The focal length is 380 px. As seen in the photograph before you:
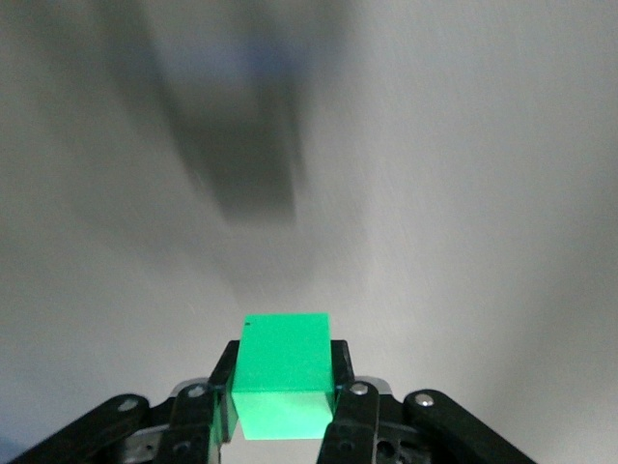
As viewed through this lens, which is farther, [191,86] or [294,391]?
[191,86]

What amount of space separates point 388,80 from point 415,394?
113 mm

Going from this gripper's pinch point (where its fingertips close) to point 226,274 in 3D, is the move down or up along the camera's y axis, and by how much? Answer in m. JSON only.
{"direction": "up", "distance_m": 0.041}

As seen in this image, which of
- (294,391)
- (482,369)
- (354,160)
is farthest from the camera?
(482,369)

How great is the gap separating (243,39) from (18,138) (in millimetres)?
106

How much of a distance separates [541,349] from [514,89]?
199mm

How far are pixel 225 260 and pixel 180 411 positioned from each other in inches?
4.06

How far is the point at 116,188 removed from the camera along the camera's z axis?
173 mm

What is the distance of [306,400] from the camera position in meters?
0.126

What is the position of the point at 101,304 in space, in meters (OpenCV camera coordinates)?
(-0.127, 0.041, 0.225)

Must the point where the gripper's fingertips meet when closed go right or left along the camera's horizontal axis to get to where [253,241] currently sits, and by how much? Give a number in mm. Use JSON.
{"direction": "left", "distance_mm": 20}

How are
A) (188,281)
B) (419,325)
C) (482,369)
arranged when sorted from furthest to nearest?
1. (482,369)
2. (419,325)
3. (188,281)

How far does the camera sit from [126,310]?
9.03 inches

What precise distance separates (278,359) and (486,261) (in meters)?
0.135

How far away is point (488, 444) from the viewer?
91 mm

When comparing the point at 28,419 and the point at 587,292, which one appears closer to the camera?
the point at 587,292

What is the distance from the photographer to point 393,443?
0.106 meters

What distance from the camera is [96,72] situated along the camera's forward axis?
141mm

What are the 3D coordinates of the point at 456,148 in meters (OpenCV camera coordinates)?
(0.063, -0.038, 0.163)

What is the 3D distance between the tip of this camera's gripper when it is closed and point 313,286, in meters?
0.064

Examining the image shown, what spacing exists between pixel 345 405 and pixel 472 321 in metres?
0.163

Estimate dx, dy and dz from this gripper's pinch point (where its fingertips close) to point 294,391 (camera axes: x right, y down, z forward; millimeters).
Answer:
(5, -11, -40)

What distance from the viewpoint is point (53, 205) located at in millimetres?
179

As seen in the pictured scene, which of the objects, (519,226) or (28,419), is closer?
(519,226)

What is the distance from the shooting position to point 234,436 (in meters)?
0.345

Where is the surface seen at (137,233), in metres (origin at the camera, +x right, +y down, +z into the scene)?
(-0.089, -0.001, 0.190)

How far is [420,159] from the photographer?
167 millimetres
